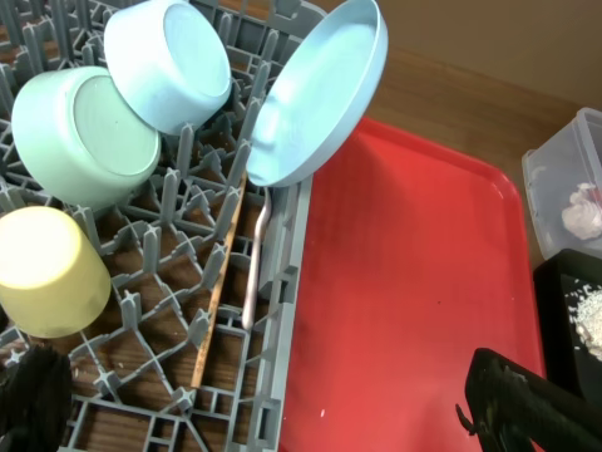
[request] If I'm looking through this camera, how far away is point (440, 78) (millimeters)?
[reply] 651 mm
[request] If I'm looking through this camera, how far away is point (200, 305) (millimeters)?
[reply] 361 mm
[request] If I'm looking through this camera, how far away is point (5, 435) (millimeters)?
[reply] 71 mm
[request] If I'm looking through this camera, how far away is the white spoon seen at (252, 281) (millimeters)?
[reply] 366 mm
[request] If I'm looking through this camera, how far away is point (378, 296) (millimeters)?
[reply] 434 mm
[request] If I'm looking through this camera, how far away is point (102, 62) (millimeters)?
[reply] 415 mm
